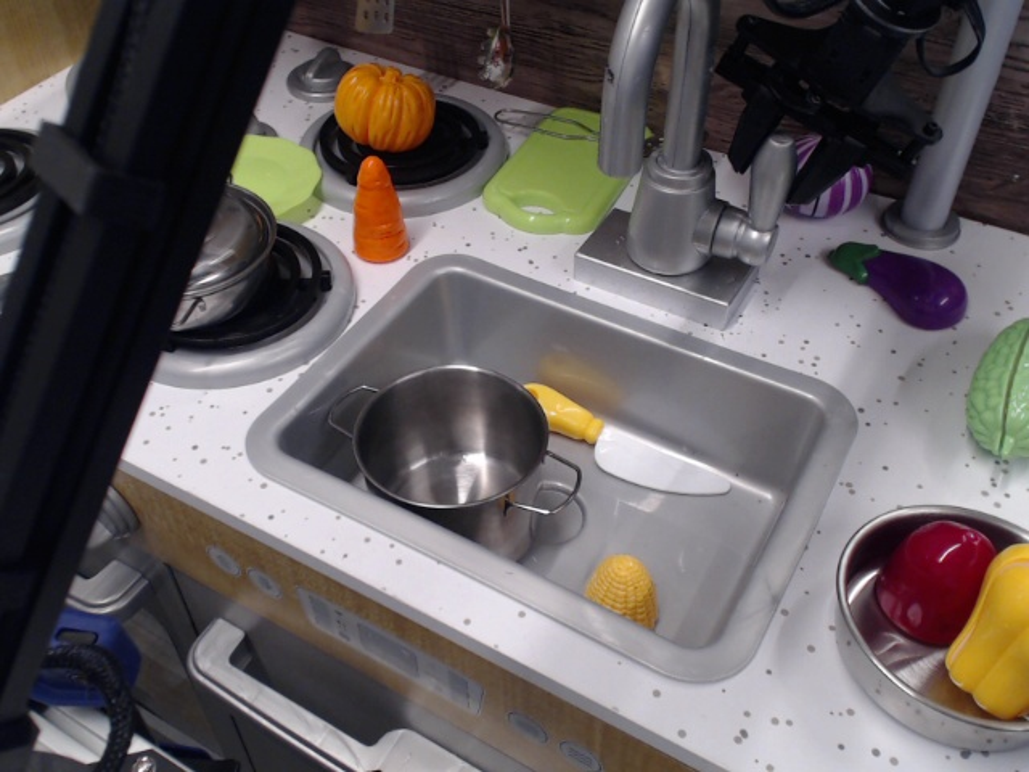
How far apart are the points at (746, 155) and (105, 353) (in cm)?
37.2
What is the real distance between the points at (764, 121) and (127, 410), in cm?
35.6
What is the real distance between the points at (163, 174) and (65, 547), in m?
0.076
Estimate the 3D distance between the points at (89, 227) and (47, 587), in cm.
7.4
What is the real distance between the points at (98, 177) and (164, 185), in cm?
1.0
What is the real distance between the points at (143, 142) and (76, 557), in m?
0.084
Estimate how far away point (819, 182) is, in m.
0.466
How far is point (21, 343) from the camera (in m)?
0.171
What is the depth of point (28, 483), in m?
0.173
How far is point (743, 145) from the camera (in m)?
0.471
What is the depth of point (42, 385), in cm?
16.7
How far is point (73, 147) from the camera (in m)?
0.164
